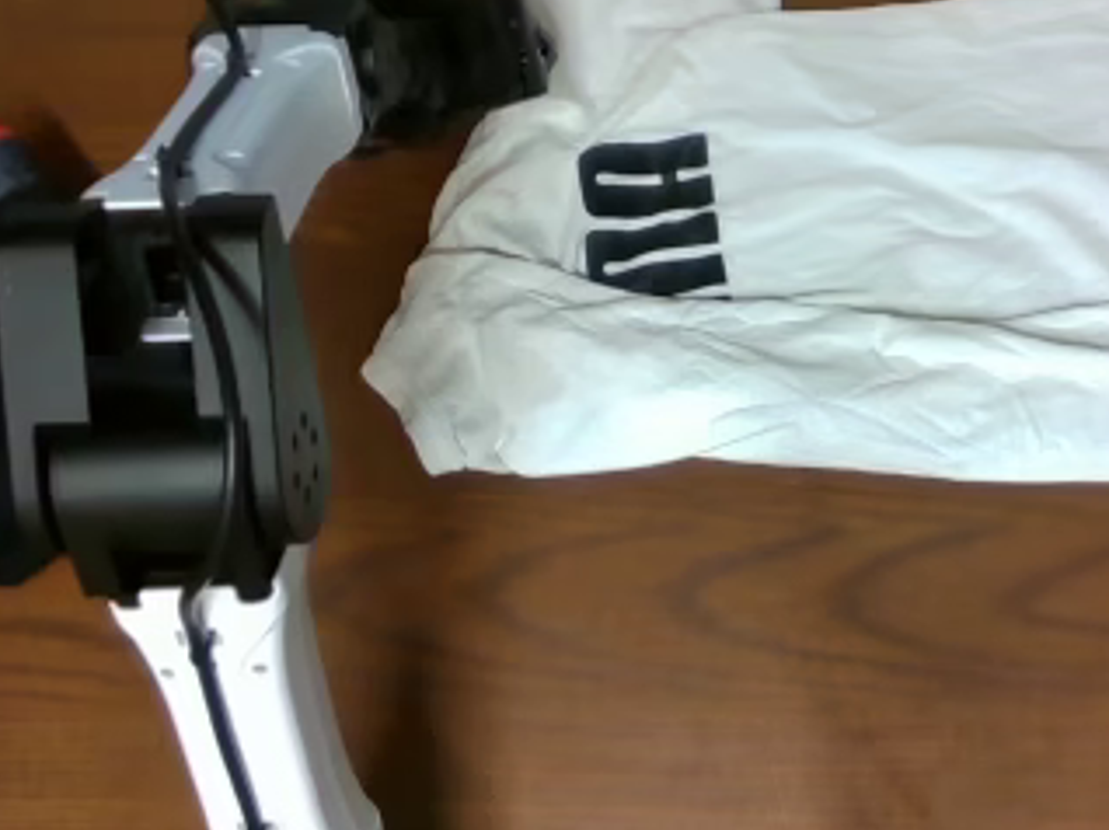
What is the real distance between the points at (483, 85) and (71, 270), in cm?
38.0
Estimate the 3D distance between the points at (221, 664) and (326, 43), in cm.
27.1
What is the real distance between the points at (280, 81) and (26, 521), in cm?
21.1
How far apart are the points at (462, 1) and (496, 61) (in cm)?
3.9
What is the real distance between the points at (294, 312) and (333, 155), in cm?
14.9
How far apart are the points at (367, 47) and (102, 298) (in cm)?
20.9
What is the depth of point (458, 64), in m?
0.881
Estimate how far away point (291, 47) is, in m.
0.690
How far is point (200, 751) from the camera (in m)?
0.613
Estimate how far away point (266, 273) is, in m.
0.538
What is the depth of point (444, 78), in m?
0.871
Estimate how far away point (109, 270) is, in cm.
56.5
